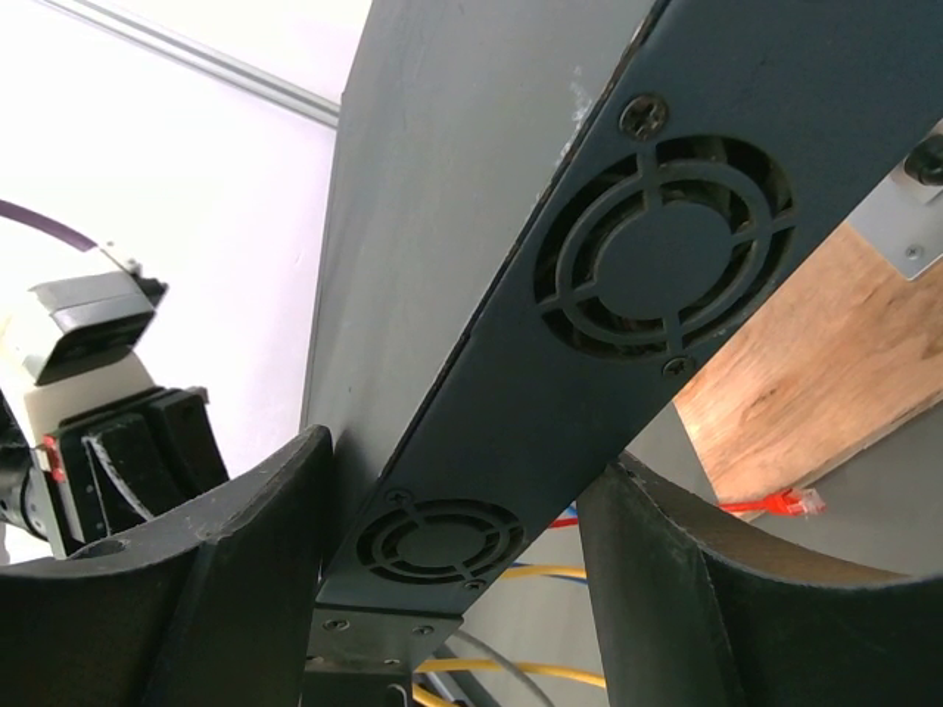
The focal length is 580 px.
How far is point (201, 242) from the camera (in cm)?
85.6
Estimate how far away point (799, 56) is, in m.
0.062
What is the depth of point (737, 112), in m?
0.066
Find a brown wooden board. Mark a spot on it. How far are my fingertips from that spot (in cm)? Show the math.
Where the fingertips would meet: pixel (456, 436), depth ≈ 14.9 cm
Brown wooden board: pixel (836, 361), depth ≈ 34.5 cm
Ahead = object depth - fingertip depth = 34.5 - 14.9 = 19.6 cm
Right of the fingertips ≈ 22.4 cm
Down from the fingertips ≈ -1.8 cm
Total distance = sqrt(ahead^2 + right^2 + down^2) = sqrt(19.6^2 + 22.4^2 + (-1.8)^2) = 29.8 cm
